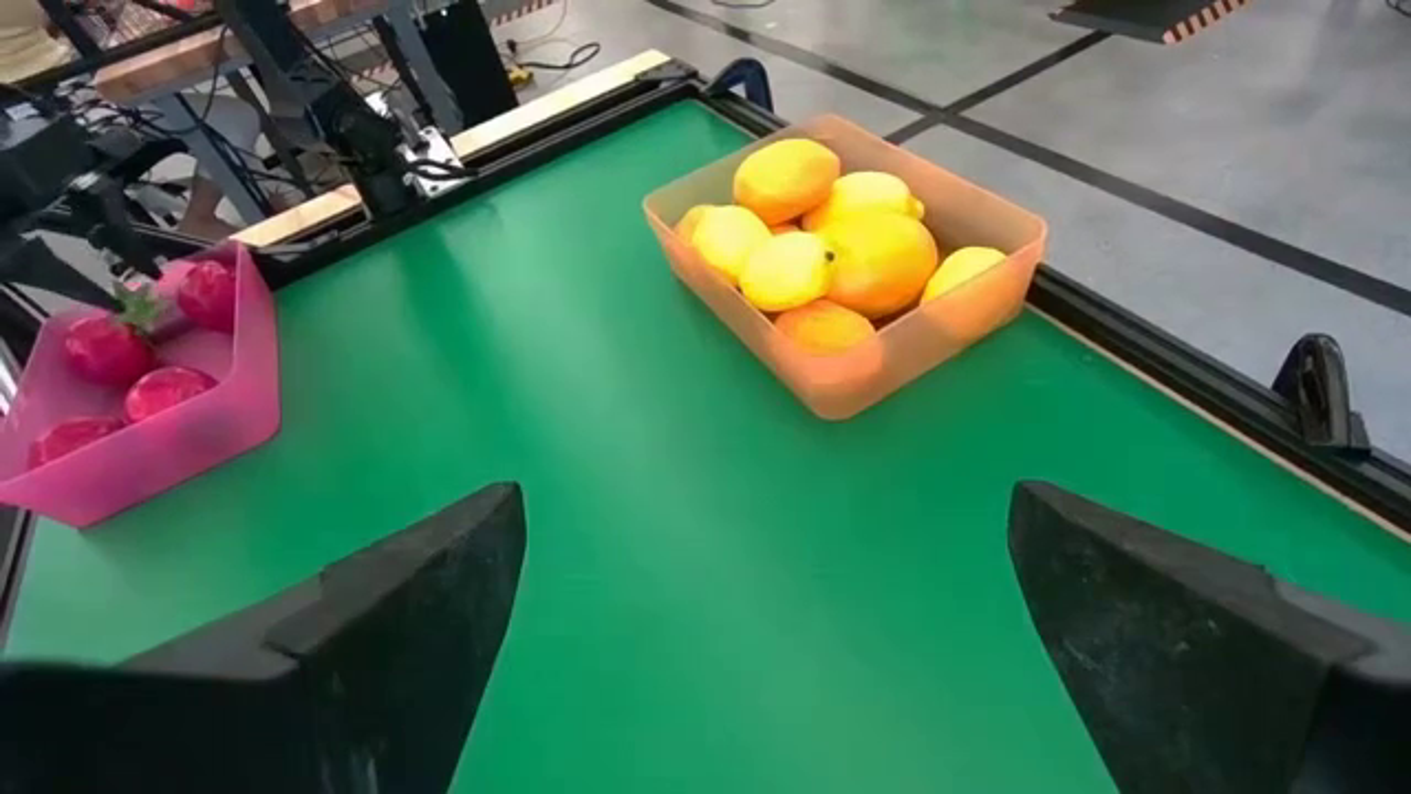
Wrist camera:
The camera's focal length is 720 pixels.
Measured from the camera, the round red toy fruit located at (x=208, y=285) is 68 centimetres away.
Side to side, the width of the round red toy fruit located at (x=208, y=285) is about 5 centimetres.
